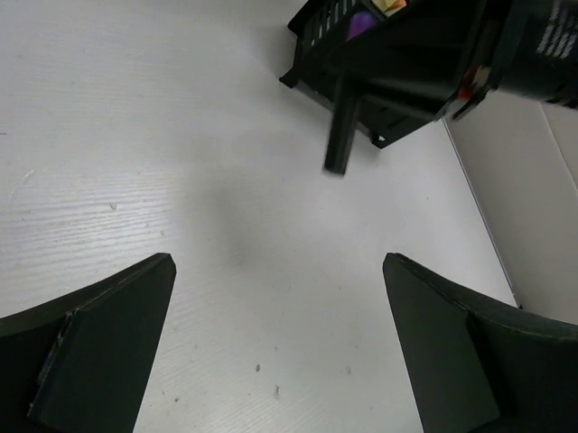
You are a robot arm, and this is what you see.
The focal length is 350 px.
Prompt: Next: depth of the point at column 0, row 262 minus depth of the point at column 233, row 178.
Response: Around -12.7 centimeters.

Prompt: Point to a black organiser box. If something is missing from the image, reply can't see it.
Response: column 312, row 36

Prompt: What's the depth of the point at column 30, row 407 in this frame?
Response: Around 7.0 centimeters.

